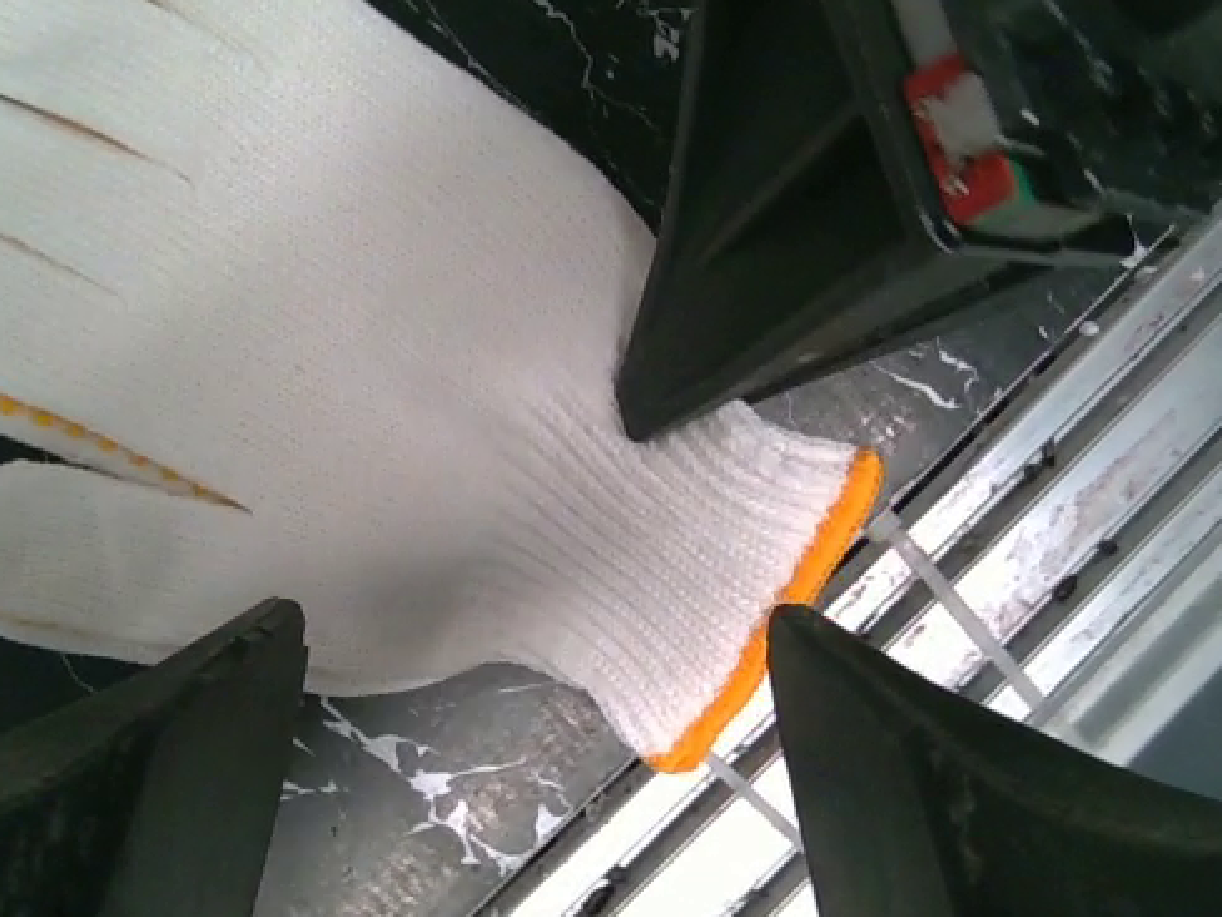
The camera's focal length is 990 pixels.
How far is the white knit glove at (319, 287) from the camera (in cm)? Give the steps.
Physical span ~ 14.7 cm
Endpoints: (57, 648), (471, 79)
Apparent span = sqrt((471 - 57)**2 + (648 - 79)**2) = 704 px
Distance = focal length * physical span / apparent span = 990 * 14.7 / 704 = 20.7 cm
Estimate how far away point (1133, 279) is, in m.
0.251
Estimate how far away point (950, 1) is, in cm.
11.1
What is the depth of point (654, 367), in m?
0.186
